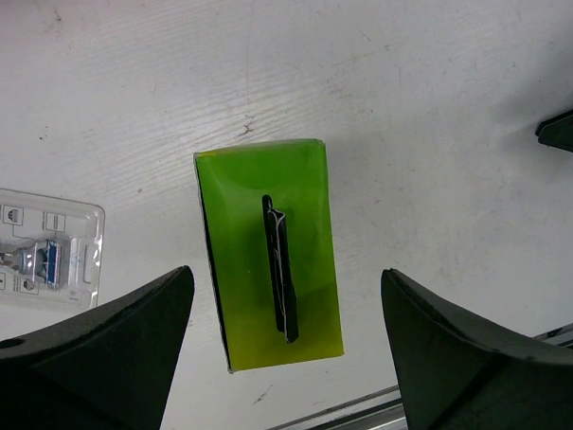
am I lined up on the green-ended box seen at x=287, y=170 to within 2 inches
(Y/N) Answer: Y
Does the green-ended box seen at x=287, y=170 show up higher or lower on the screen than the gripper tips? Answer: higher
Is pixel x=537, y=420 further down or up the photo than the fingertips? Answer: down
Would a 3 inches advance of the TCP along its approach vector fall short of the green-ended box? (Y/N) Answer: N
